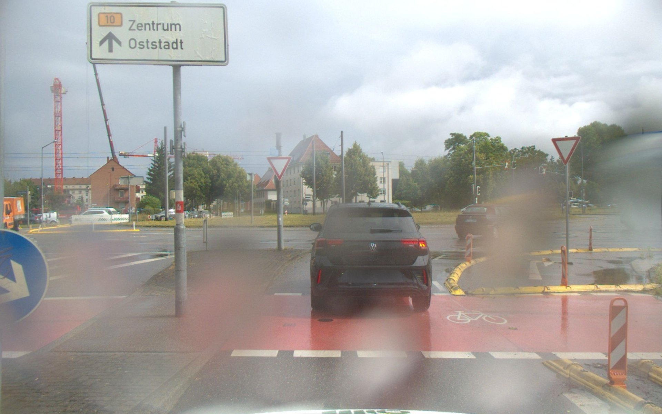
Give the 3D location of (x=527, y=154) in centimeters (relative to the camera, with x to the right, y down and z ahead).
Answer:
(522, -129, 1520)

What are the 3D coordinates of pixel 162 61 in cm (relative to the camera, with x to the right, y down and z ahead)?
(-237, -184, 759)

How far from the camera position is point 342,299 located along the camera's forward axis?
24.8 feet

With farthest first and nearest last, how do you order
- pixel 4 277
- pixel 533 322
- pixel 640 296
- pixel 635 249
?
1. pixel 635 249
2. pixel 640 296
3. pixel 533 322
4. pixel 4 277

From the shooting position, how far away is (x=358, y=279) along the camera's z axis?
7347mm

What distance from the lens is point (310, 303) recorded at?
754 centimetres

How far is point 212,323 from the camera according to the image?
7175mm

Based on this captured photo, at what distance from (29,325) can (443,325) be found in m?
5.16

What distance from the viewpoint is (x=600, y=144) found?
14.5m

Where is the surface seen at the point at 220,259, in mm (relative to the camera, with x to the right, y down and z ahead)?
(-3102, 1435, 14915)

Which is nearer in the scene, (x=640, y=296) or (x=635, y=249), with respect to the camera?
(x=640, y=296)

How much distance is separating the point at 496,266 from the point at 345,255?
7511 millimetres

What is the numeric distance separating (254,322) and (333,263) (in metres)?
1.29

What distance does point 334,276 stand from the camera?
7.59m

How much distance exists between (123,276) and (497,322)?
5149mm

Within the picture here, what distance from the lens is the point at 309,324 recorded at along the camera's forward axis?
739 cm

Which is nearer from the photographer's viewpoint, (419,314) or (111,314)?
(111,314)

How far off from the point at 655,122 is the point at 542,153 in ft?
38.0

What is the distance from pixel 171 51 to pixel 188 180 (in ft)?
5.55

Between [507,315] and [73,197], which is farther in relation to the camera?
[507,315]

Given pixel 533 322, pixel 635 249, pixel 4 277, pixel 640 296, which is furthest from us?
pixel 635 249

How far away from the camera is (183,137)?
7.76 metres

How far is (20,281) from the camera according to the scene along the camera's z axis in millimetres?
3486
